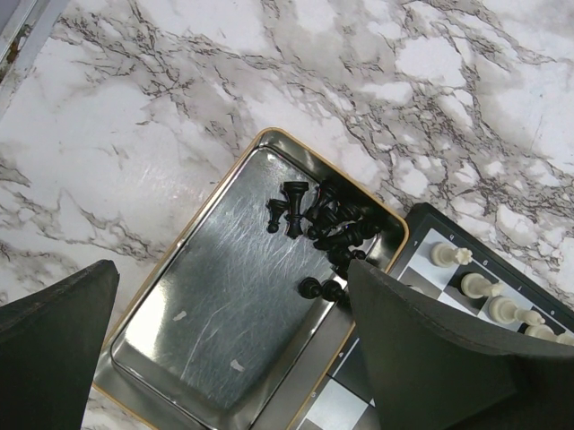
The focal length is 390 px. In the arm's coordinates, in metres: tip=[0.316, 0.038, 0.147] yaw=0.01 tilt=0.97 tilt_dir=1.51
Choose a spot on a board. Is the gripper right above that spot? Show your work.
Board: at (340, 408)
Going straight down, the gripper lands at: (221, 263)
Error right in the picture ≈ 0.082 m
Error up in the picture ≈ -0.099 m
Picture right, in the arm's axes = (cos(yaw), sin(yaw)) = (cos(0.01), sin(0.01)) = (1.000, 0.010)
Picture up, in the arm's axes = (-sin(yaw), cos(yaw)) = (-0.010, 1.000)
Move = error right · picture right + error up · picture up = 0.082 · (1.000, 0.010) + (-0.099) · (-0.010, 1.000) = (0.083, -0.098) m
Goal = tip + move = (0.316, 0.038) + (0.083, -0.098) = (0.399, -0.060) m
Length of the move = √(0.083² + (-0.098)²) = 0.128 m
Lined up (within 0.02 m)? 0.128 ≥ 0.02, so no
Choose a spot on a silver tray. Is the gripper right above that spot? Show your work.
Silver tray: at (219, 326)
Going straight down, the gripper lands at: (221, 263)
Error right in the picture ≈ 0.000 m
Error up in the picture ≈ -0.044 m
Picture right, in the arm's axes = (cos(yaw), sin(yaw)) = (cos(0.01), sin(0.01)) = (1.000, 0.010)
Picture up, in the arm's axes = (-sin(yaw), cos(yaw)) = (-0.010, 1.000)
Move = error right · picture right + error up · picture up = 0.000 · (1.000, 0.010) + (-0.044) · (-0.010, 1.000) = (0.000, -0.044) m
Goal = tip + move = (0.316, 0.038) + (0.000, -0.044) = (0.316, -0.006) m
Length of the move = √(0.000² + (-0.044)²) = 0.044 m
Lined up (within 0.02 m)? 0.044 ≥ 0.02, so no
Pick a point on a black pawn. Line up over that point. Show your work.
Black pawn: at (276, 205)
Going straight down, the gripper lands at: (221, 263)
Error right in the picture ≈ 0.038 m
Error up in the picture ≈ 0.041 m
Picture right, in the arm's axes = (cos(yaw), sin(yaw)) = (cos(0.01), sin(0.01)) = (1.000, 0.010)
Picture up, in the arm's axes = (-sin(yaw), cos(yaw)) = (-0.010, 1.000)
Move = error right · picture right + error up · picture up = 0.038 · (1.000, 0.010) + 0.041 · (-0.010, 1.000) = (0.038, 0.041) m
Goal = tip + move = (0.316, 0.038) + (0.038, 0.041) = (0.354, 0.079) m
Length of the move = √(0.038² + 0.041²) = 0.056 m
Lined up to begin with (within 0.02 m)? 0.056 ≥ 0.02, so no
